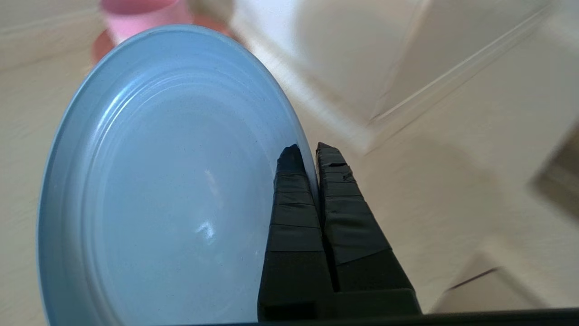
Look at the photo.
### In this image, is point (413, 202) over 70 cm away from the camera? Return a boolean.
False

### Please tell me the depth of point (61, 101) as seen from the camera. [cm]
39.2 cm

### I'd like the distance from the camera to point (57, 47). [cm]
44.6 cm

